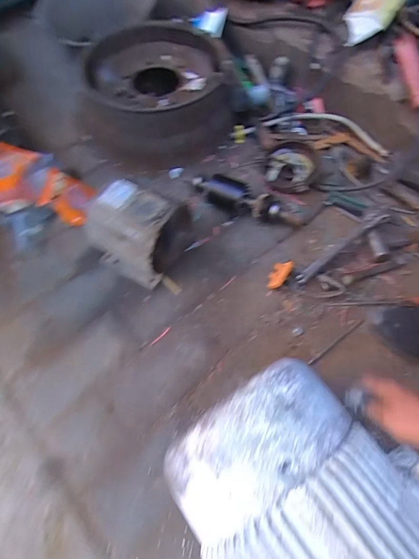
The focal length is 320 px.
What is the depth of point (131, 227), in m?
0.616
